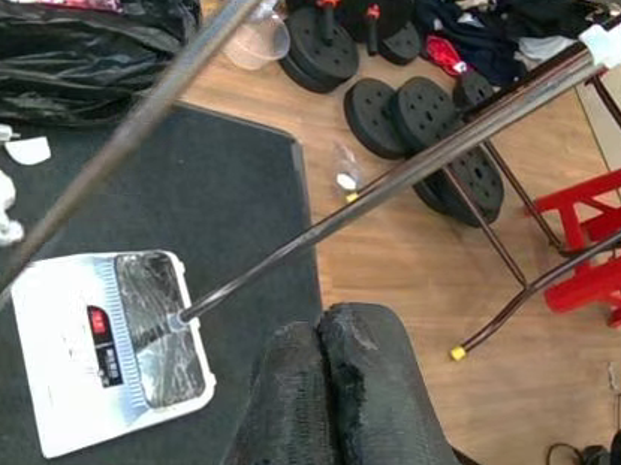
<question>Which has more distance from the camera: the point at [17, 308] or the point at [300, 6]?</question>
<answer>the point at [300, 6]</answer>
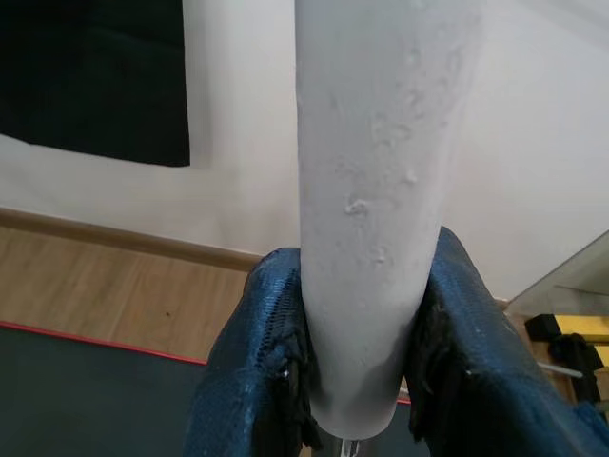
<question>Which has more distance from the camera: the point at [199, 110] or the point at [374, 322]?</question>
<answer>the point at [199, 110]</answer>
